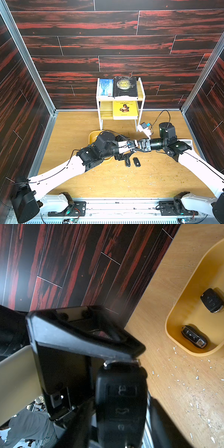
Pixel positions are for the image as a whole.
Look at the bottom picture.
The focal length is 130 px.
how far away is the black car key at (119,398) from the surface at (217,233)
Use a full sentence.
distance from the surface at (217,233) to the black car key at (119,398) is roughly 53.3 cm

how far away is the surface at (50,231) from the yellow storage box at (170,317)
Use a full sentence.
distance from the yellow storage box at (170,317) to the surface at (50,231) is roughly 58.7 cm

how far away is the surface at (50,266) from the surface at (185,374)
Use a full sentence.
distance from the surface at (185,374) to the surface at (50,266) is roughly 68.0 cm

how far away is the surface at (154,386) from the surface at (71,430)
Use a full sentence.
distance from the surface at (71,430) to the surface at (154,386) is roughly 39.5 cm

Give me the depth of the surface at (71,430). Use a full sentence.
The picture puts the surface at (71,430) at a depth of 6.7 cm.

what depth is the yellow storage box at (170,317) at
Use a full sentence.
Measured from the camera, the yellow storage box at (170,317) is 35.2 cm away.

How far is the black car key at (119,398) from where the picture was taken? Use a full sentence.
The picture puts the black car key at (119,398) at a depth of 8.4 cm.

Where along the depth axis is the surface at (154,386), counting from the camera? Tell me briefly.
The depth of the surface at (154,386) is 40.9 cm.

